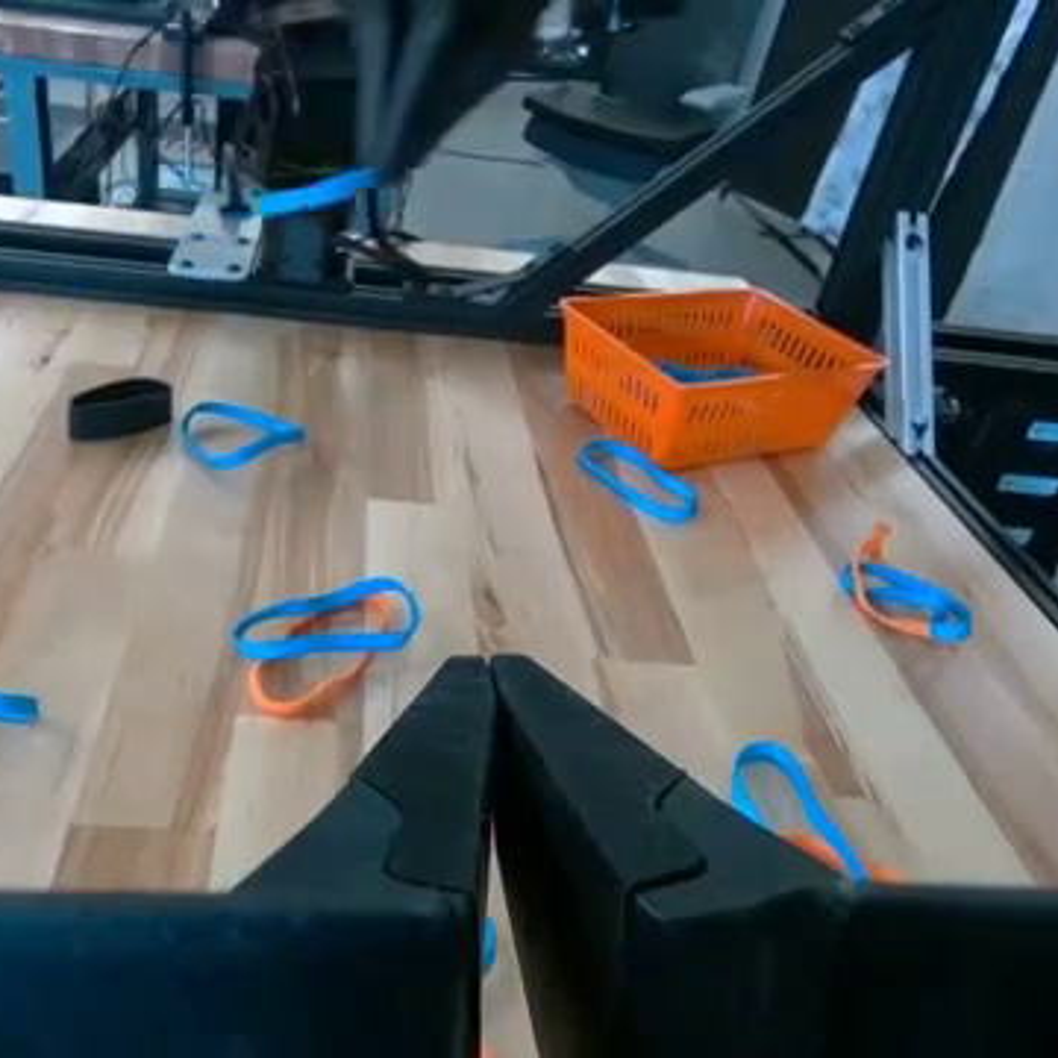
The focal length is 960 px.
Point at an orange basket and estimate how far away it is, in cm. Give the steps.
Position in the image: (765, 412)
Edge pixels: (569, 386), (883, 370)
Apparent size = sqrt((883 - 569)^2 + (386 - 370)^2) = 314 px
Real size: about 16.8 cm
Depth = focal length * real size / apparent size = 960 * 16.8 / 314 = 51.4 cm
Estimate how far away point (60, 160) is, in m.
1.68
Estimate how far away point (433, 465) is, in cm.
47.9
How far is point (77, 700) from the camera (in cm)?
32.2
